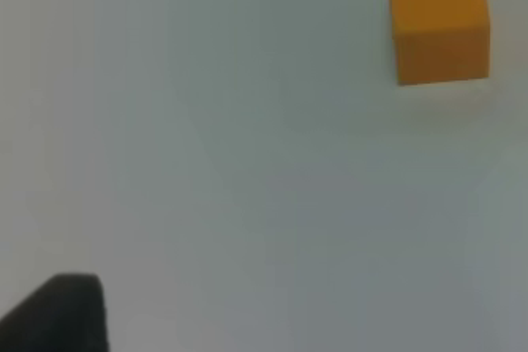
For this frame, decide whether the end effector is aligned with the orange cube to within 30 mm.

no

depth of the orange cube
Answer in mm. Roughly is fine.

383 mm

